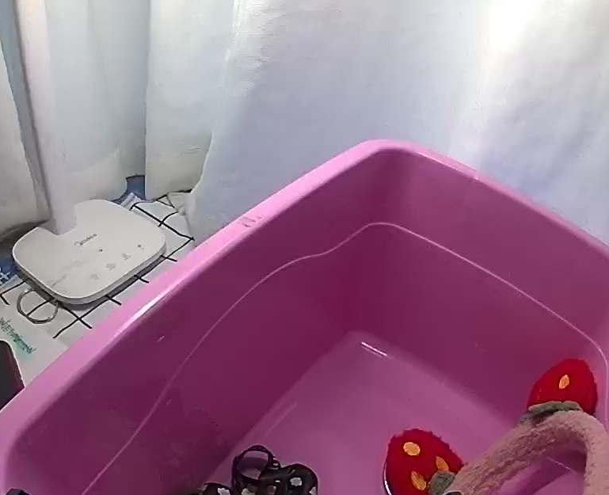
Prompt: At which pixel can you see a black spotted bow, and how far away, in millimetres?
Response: [275, 477], 300 millimetres

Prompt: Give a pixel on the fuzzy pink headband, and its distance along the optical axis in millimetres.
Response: [591, 493], 180 millimetres

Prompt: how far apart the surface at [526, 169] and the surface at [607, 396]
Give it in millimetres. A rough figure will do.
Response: The surface at [607, 396] lies at a distance from the surface at [526, 169] of about 167 millimetres.

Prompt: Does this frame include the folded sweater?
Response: no

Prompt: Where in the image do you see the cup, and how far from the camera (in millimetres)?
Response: I'd need a view that shows the cup, and this one doesn't.

